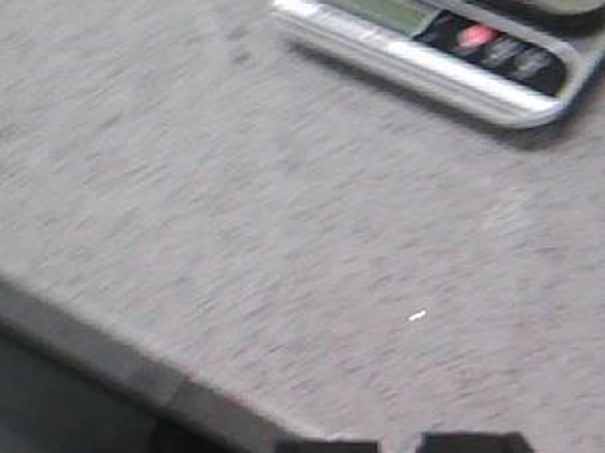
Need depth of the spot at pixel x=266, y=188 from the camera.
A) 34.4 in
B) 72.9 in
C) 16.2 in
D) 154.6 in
C
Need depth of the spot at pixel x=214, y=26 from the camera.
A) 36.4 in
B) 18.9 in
B
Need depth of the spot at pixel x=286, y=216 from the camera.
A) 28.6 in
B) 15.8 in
B
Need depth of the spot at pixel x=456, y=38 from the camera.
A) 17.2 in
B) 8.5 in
A
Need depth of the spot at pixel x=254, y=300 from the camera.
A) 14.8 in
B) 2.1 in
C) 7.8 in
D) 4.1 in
A
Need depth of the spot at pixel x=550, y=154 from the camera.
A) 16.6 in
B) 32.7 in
A
